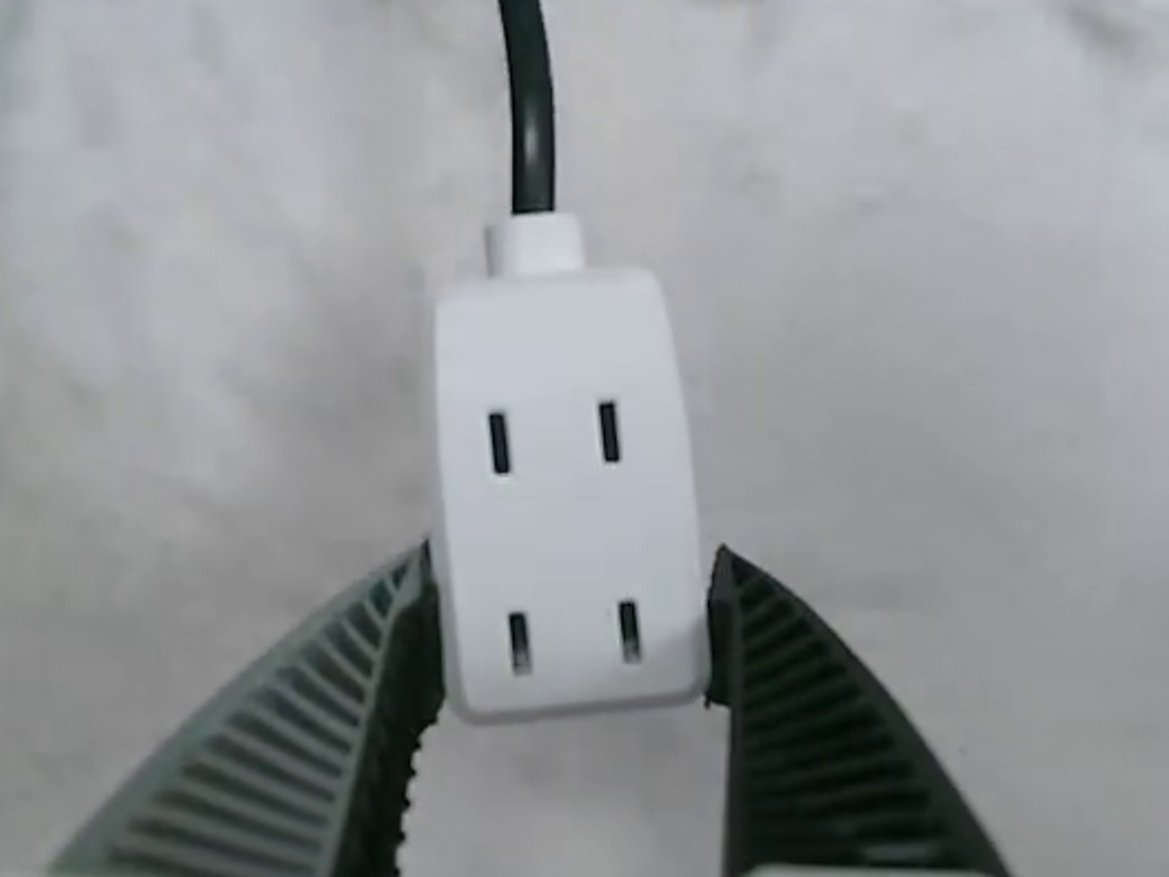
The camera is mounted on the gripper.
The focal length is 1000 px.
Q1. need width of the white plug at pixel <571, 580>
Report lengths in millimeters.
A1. 26 mm

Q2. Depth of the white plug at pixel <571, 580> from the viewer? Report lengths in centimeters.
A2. The white plug at pixel <571, 580> sits about 10.3 cm away.

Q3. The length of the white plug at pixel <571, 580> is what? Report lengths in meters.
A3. That's around 0.054 m.

